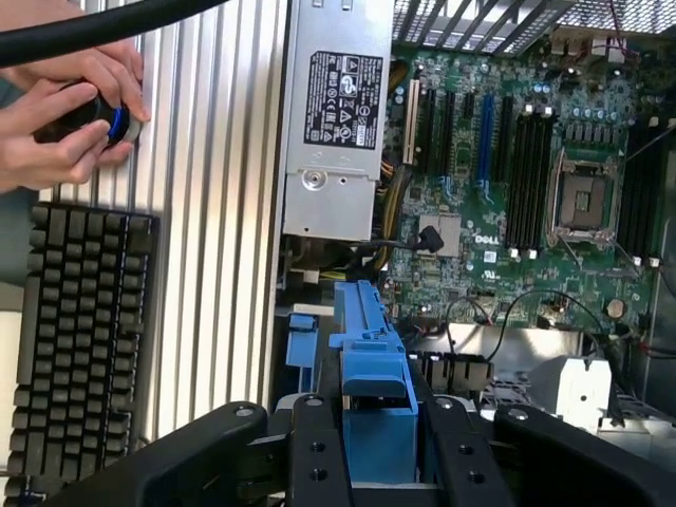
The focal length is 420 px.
[INFO] the surface at (586, 228) distance from viewpoint (centimeters): 45.1
[INFO] the surface at (399, 90) depth (centimeters): 42.9
[INFO] viewer distance to the surface at (75, 348) (centimeters): 43.3
[INFO] depth of the surface at (536, 60) (centimeters): 43.9
[INFO] depth reading for the surface at (642, 250) (centimeters): 45.2
[INFO] depth to the surface at (242, 364) (centimeters): 47.2
